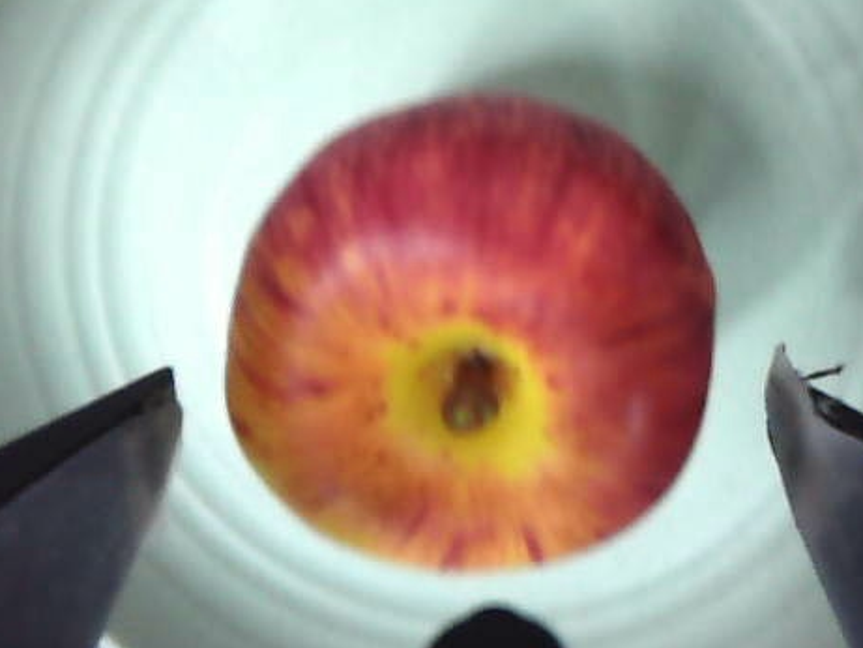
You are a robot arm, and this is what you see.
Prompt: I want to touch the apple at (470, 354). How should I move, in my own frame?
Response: left by 0.001 m, up by 0.018 m, back by 0.020 m

